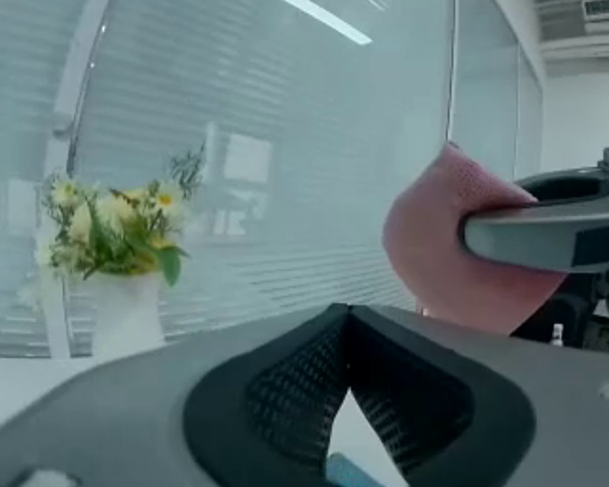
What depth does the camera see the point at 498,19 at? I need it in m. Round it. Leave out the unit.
1.18
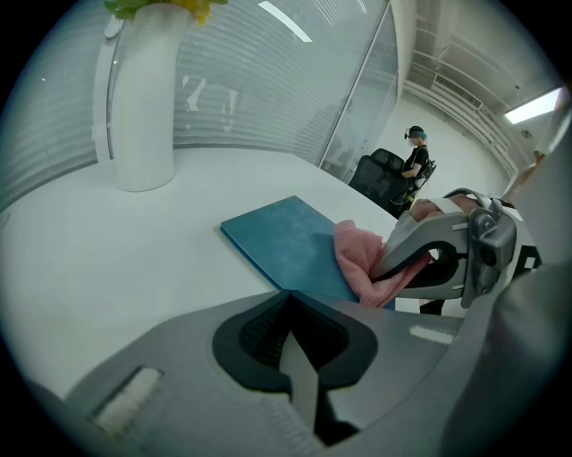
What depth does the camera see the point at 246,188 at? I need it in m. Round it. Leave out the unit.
0.23
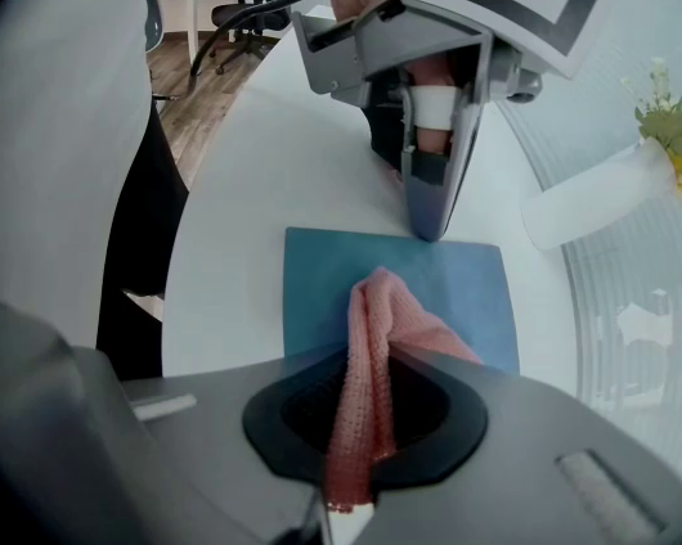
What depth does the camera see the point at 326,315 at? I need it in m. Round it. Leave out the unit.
0.12
